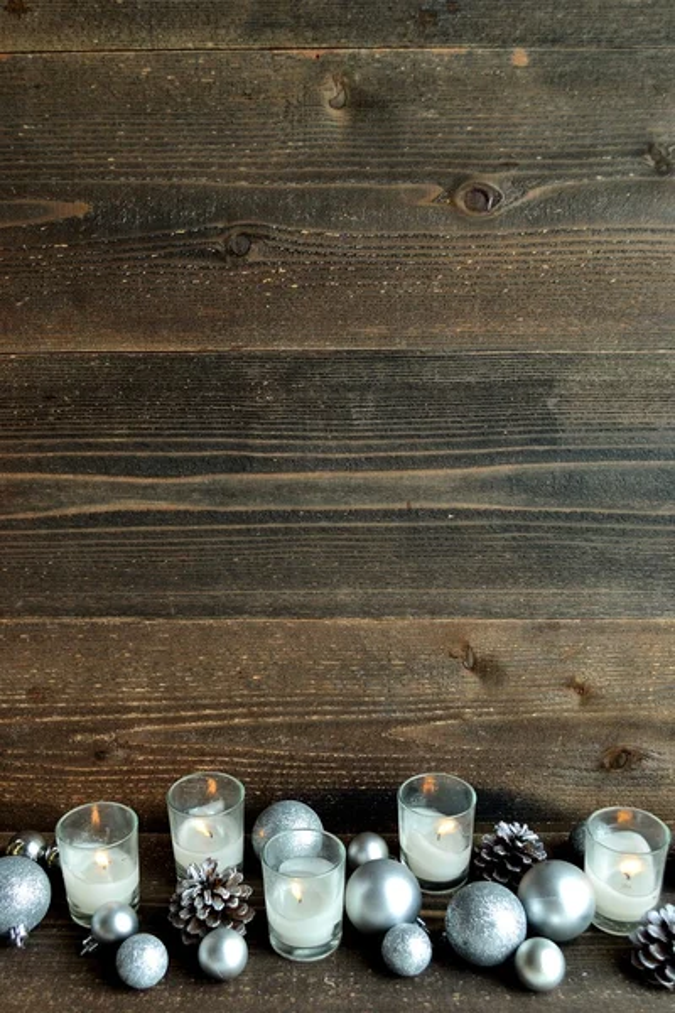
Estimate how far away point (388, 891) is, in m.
0.902
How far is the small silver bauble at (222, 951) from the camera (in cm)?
86.6
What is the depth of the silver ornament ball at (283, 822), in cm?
100.4
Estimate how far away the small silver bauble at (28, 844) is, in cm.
99.9
